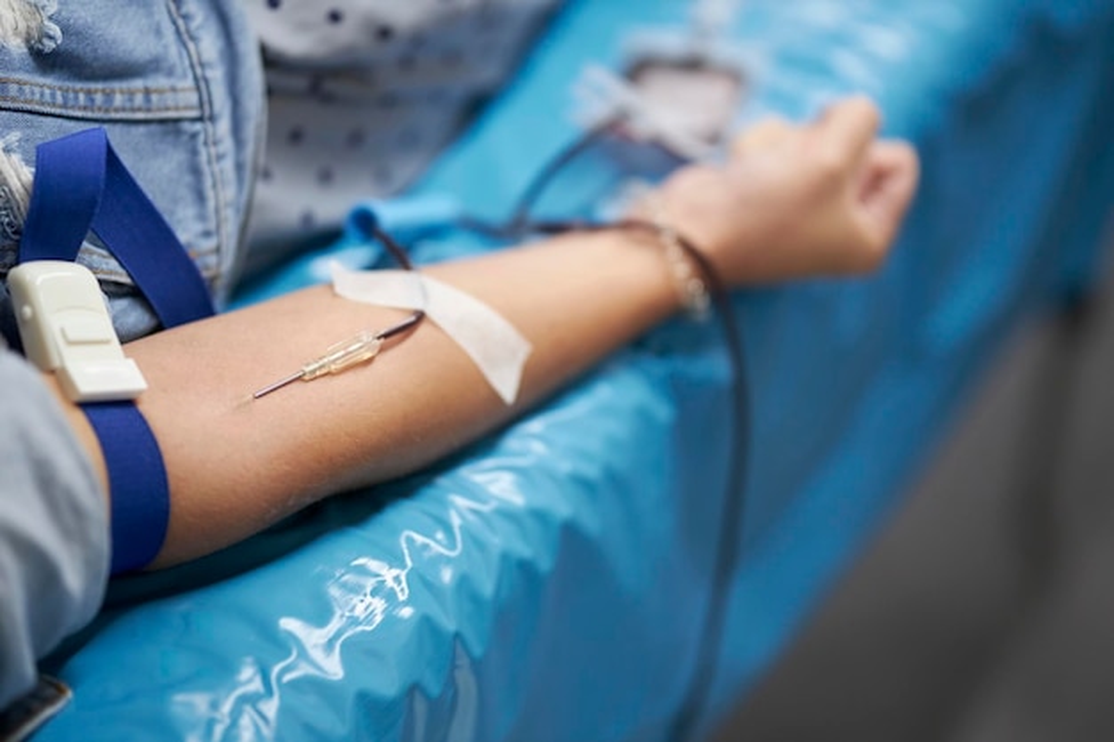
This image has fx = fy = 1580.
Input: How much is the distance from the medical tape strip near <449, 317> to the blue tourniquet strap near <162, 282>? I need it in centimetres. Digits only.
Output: 11.3
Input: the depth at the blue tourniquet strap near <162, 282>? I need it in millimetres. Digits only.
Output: 616
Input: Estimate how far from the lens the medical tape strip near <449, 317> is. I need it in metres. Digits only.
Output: 0.636
